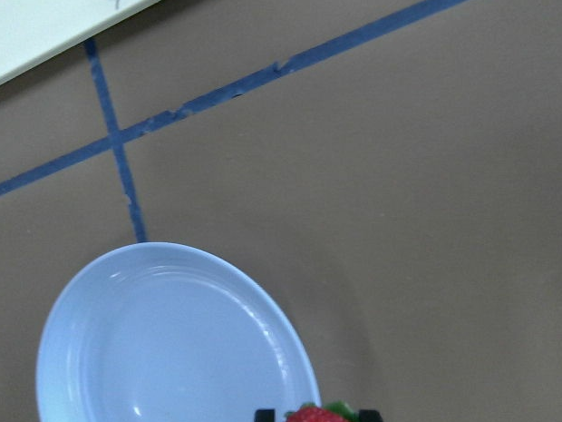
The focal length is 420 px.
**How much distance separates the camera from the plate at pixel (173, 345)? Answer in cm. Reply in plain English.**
The distance from the camera to the plate at pixel (173, 345) is 28.5 cm.

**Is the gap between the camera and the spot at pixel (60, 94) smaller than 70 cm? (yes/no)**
Yes.

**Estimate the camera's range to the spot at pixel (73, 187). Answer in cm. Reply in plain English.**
The depth of the spot at pixel (73, 187) is 31.4 cm.

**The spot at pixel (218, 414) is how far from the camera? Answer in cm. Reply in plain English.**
From the viewpoint of this photo, the spot at pixel (218, 414) is 27.4 cm away.

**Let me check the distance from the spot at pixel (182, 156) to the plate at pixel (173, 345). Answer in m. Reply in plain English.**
The straight-line distance between the spot at pixel (182, 156) and the plate at pixel (173, 345) is 0.128 m.

